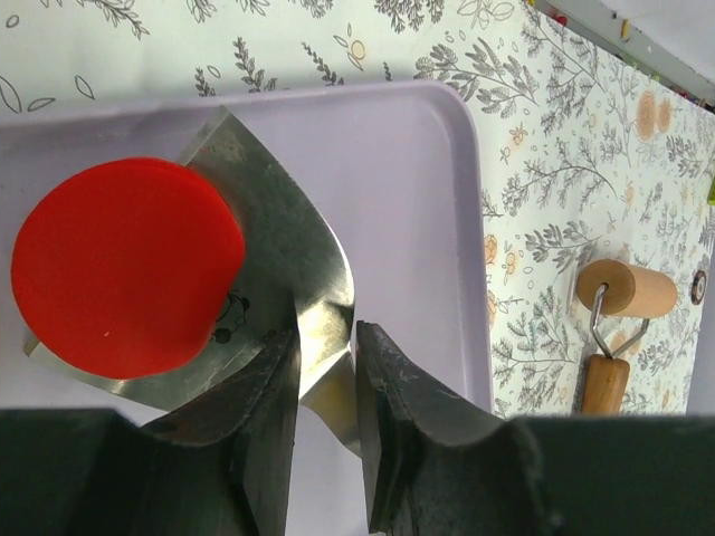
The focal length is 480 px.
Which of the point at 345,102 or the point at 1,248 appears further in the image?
the point at 345,102

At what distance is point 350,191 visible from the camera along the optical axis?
0.204m

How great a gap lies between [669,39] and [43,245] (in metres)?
0.518

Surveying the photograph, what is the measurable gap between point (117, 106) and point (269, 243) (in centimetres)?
6.0

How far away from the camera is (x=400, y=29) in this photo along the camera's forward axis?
21.5 cm

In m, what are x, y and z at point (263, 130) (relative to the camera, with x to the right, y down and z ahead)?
(-0.034, -0.050, 0.173)

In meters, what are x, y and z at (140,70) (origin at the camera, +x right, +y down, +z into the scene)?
(-0.068, -0.062, 0.146)

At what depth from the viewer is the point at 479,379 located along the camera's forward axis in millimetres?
279

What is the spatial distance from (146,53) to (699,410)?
2.367 ft

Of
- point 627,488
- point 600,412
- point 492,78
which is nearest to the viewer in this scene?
point 627,488

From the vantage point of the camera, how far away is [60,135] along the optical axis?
131 mm

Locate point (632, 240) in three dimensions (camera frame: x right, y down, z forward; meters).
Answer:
(0.236, -0.023, 0.422)

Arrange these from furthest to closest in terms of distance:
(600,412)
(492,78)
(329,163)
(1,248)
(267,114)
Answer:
(600,412) > (492,78) > (329,163) > (267,114) > (1,248)

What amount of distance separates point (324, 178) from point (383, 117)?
0.042 metres

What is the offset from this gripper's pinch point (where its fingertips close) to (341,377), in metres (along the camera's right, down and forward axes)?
(0.004, 0.014, 0.000)

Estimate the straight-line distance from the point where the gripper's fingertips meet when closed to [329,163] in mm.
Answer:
77

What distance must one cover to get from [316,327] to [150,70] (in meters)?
0.096

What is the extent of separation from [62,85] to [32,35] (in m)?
0.014

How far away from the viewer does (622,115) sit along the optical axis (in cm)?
37.6

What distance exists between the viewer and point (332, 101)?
19.1 centimetres

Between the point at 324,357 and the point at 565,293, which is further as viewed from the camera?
the point at 565,293

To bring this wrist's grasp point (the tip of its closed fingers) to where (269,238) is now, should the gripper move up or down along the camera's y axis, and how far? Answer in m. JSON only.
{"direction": "up", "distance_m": 0.029}

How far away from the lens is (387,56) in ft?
0.696

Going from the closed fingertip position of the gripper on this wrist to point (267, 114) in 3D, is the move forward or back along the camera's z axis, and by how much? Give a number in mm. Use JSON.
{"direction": "forward", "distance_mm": 25}

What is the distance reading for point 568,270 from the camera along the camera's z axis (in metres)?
0.350

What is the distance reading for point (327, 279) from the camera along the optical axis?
141 mm

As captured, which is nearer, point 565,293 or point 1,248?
point 1,248
